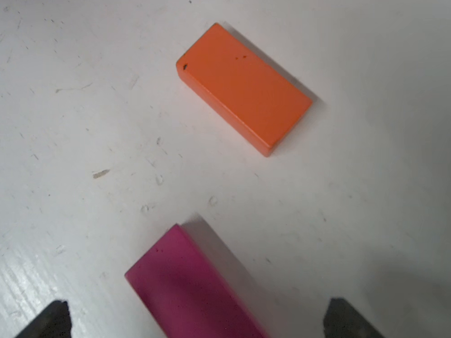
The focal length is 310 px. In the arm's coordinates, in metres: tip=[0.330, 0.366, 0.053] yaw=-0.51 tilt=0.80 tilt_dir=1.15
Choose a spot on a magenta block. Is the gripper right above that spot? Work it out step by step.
Magenta block: at (201, 318)
Where the gripper would land: (206, 303)
Offset right in the image ~ -0.002 m
Offset up in the image ~ -0.005 m
Image right, in the arm's axes = (cos(yaw), sin(yaw)) = (cos(-0.51), sin(-0.51)) = (0.873, -0.488)
Image up, in the arm's axes = (-sin(yaw), cos(yaw)) = (0.488, 0.873)
Move = offset right * image right + offset up * image up = -0.002 * (0.873, -0.488) + (-0.005) * (0.488, 0.873) = (-0.004, -0.003) m
Goal = tip + move = (0.330, 0.366) + (-0.004, -0.003) = (0.326, 0.363) m
Distance to move = sqrt((-0.004)**2 + (-0.003)**2) = 0.005 m
Lined up (within 0.02 m)? 0.005 < 0.02, so yes
